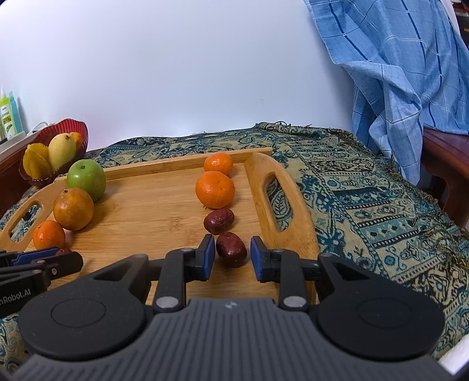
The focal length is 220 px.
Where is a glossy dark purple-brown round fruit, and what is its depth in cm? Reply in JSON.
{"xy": [230, 246], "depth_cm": 16.0}
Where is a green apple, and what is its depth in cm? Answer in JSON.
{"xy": [87, 175], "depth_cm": 23.6}
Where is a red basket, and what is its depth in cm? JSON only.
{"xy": [69, 126], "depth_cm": 47.0}
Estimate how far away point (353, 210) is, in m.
0.219
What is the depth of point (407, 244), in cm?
16.6
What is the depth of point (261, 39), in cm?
50.2
